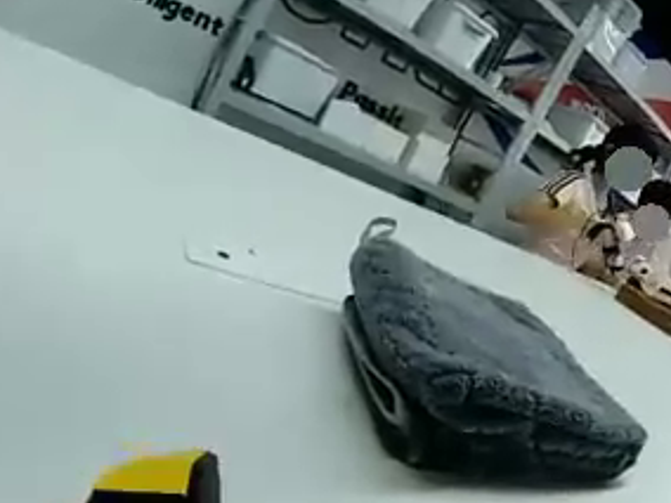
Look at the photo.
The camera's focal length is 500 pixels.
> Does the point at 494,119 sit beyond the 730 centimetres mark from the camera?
no
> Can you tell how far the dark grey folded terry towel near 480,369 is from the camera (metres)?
approx. 0.234 metres
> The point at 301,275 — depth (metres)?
approx. 0.409 metres
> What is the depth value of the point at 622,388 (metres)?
approx. 0.489 metres
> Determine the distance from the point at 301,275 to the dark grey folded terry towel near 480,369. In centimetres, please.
approx. 20.5 centimetres
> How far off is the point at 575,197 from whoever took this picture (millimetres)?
approx. 1494 millimetres
